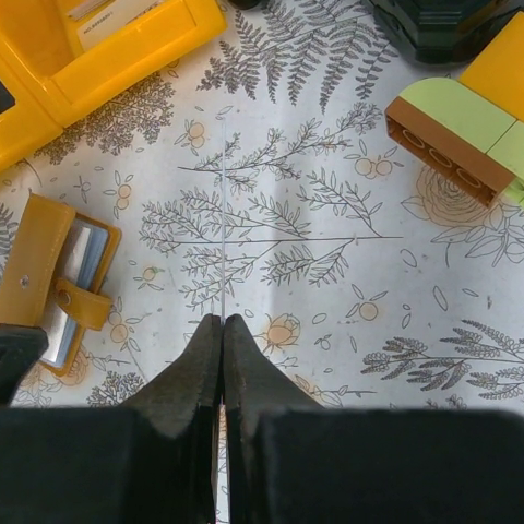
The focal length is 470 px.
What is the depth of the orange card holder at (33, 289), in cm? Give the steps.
Actual size ≈ 6.9 cm
Edges: (4, 270), (111, 306)
Size in pixels = √((111 - 4)² + (306 - 270)²) = 113 px
Distance from the camera = focal length × actual size / size in pixels = 470 × 6.9 / 113 = 28.7 cm
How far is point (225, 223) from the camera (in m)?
0.279
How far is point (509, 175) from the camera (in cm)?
19.7
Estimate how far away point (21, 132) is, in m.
0.296
